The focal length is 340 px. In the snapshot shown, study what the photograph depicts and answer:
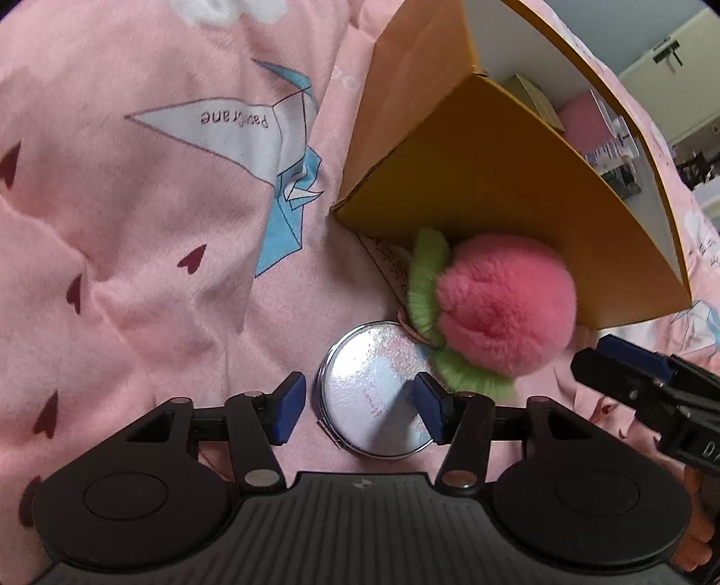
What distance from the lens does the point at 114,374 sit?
0.303ft

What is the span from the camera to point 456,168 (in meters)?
0.124

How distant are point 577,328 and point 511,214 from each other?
0.196 m

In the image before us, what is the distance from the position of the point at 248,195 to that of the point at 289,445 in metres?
0.115

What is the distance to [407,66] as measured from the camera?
143mm

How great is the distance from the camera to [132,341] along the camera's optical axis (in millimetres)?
109

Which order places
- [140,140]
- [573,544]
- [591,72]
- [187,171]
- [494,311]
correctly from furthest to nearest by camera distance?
1. [591,72]
2. [494,311]
3. [187,171]
4. [140,140]
5. [573,544]

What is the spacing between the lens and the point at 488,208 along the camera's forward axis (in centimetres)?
14.3

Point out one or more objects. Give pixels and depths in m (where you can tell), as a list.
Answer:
- pink peach plush (503, 306): 0.141 m
- round compact mirror (375, 390)
- pink quilt (134, 179): 0.094 m

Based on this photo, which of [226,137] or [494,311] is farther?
[494,311]

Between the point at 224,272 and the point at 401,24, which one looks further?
the point at 401,24

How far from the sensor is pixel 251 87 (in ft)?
0.435

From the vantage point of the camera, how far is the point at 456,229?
0.545 ft

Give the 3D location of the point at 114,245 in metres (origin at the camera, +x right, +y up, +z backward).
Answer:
(-0.093, 0.020, -0.100)

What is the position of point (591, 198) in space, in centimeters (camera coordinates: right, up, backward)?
(10.1, 4.5, -11.7)

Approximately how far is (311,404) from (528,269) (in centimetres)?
12.1

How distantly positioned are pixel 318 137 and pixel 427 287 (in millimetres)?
114

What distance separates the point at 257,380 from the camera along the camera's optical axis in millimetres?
143
